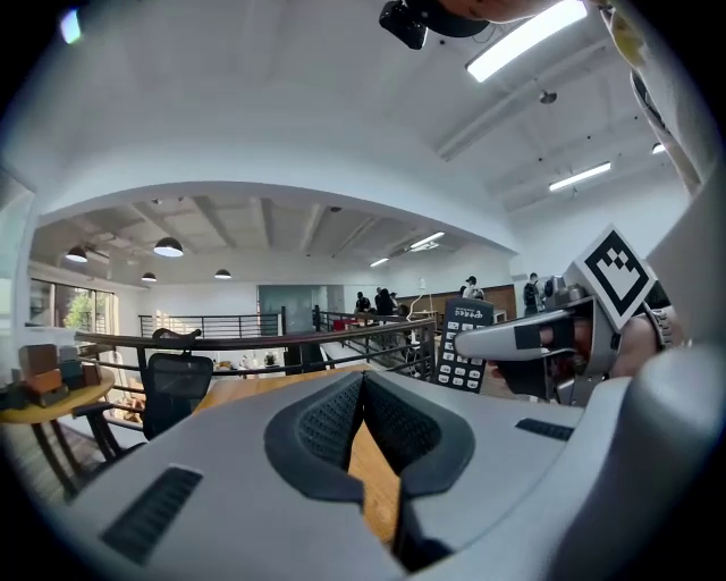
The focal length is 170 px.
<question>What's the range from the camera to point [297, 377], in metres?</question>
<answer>1.092</answer>
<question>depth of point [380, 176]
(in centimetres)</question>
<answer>185.0</answer>
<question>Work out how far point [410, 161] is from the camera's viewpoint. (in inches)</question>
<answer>81.5</answer>
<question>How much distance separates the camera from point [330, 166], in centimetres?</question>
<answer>159.0</answer>
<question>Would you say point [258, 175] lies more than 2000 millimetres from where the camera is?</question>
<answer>no</answer>
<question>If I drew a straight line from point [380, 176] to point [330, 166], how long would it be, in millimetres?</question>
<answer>617</answer>
